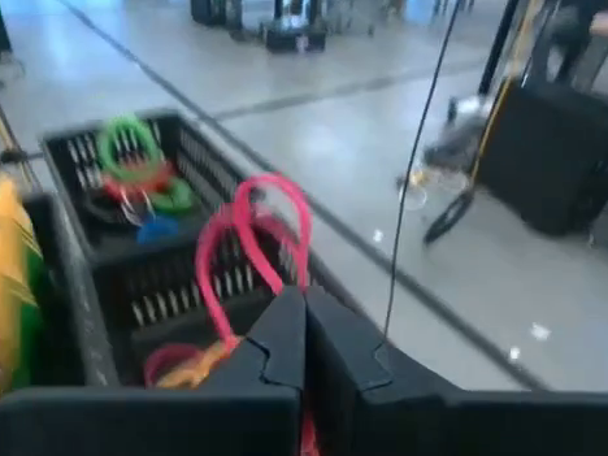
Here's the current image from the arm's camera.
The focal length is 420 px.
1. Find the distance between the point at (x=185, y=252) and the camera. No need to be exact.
0.2 m.
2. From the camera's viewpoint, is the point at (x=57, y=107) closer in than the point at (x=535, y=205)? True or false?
False.
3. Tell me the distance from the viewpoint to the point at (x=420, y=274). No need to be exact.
1.8 m.
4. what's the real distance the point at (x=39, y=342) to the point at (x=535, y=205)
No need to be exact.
2.2 m.
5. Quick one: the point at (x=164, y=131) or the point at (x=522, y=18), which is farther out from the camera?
The point at (x=522, y=18).
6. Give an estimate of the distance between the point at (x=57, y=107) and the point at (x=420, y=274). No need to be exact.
2.6 m.
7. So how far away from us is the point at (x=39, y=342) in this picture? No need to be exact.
0.2 m.
